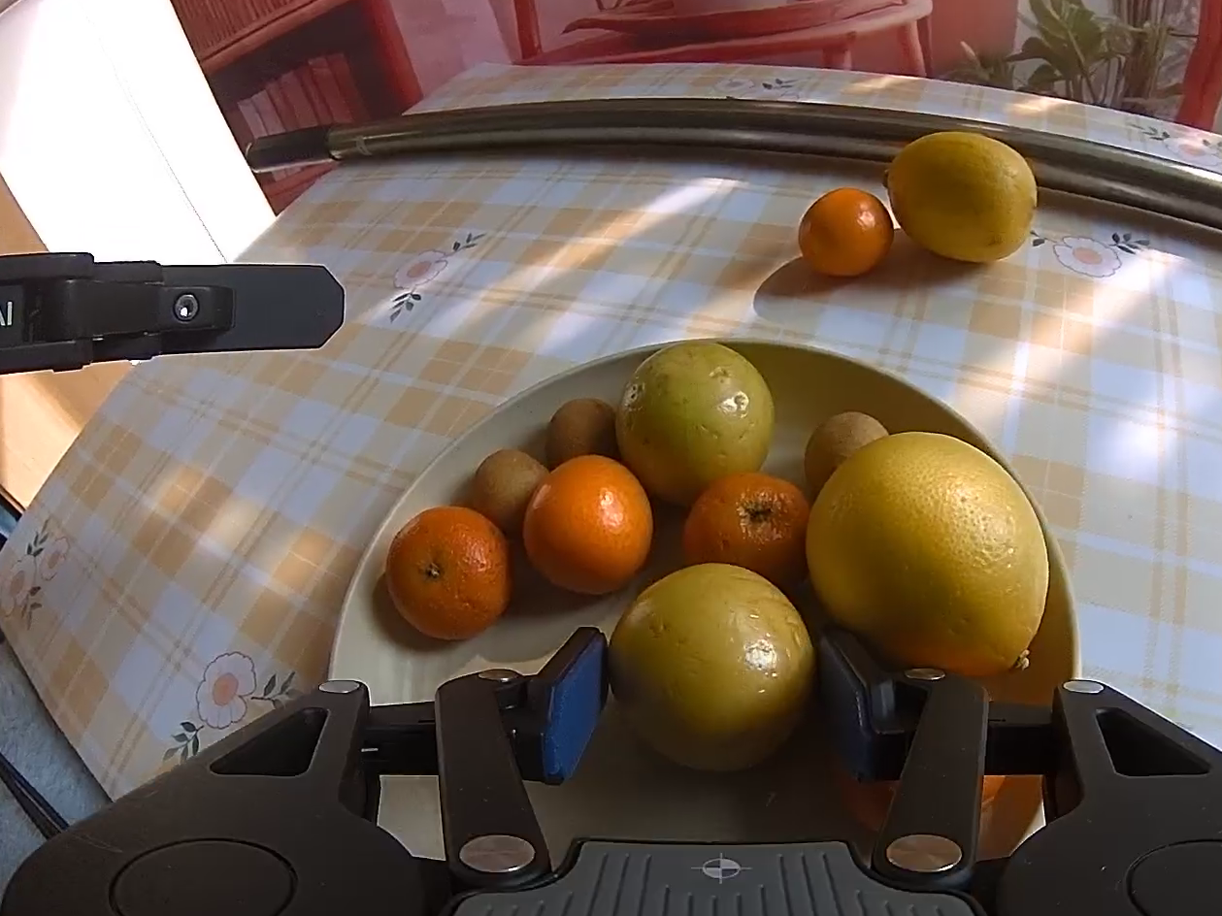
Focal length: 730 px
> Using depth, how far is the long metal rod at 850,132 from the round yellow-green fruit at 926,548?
261 mm
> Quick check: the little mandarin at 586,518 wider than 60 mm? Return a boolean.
False
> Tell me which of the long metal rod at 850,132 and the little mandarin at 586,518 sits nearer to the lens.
The little mandarin
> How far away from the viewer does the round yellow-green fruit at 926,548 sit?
151 mm
